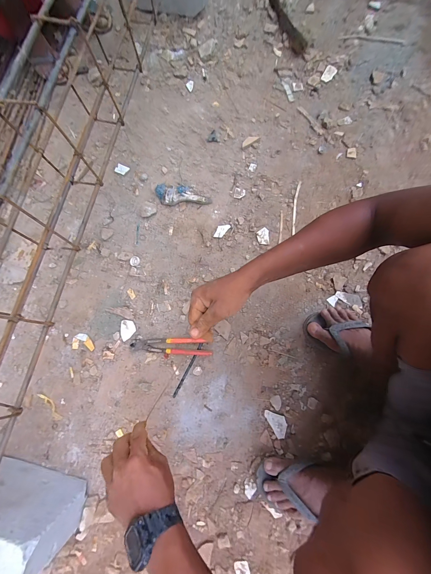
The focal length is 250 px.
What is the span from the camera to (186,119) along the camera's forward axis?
812 mm

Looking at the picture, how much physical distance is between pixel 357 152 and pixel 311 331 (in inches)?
22.13

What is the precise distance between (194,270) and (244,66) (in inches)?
29.60

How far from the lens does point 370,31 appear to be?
838 mm

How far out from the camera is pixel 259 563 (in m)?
0.533

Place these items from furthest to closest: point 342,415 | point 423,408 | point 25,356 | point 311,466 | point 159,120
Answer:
point 159,120
point 25,356
point 342,415
point 311,466
point 423,408

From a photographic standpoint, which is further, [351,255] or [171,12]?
[171,12]

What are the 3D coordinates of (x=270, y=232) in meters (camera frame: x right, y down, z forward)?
(0.159, -0.159, 0.718)

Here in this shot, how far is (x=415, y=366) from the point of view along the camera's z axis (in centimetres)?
29.5

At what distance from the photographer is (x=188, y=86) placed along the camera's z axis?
0.846 m

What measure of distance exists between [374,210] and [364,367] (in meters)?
0.406

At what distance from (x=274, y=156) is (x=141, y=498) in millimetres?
865

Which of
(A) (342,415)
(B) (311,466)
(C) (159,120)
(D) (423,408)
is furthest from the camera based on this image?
(C) (159,120)

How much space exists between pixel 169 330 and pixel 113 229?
359 millimetres

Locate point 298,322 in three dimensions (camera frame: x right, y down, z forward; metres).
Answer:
(0.215, 0.091, 0.637)

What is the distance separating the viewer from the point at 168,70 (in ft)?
2.842

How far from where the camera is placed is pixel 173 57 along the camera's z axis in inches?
34.73

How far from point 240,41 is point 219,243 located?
78.0 cm

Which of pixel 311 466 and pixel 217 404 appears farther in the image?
pixel 217 404

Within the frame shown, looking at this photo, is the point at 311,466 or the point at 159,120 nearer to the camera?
the point at 311,466

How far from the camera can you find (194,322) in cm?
40.5

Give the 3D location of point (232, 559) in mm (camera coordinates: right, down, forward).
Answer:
(36, 595, 536)

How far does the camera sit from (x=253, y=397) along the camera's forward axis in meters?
0.619
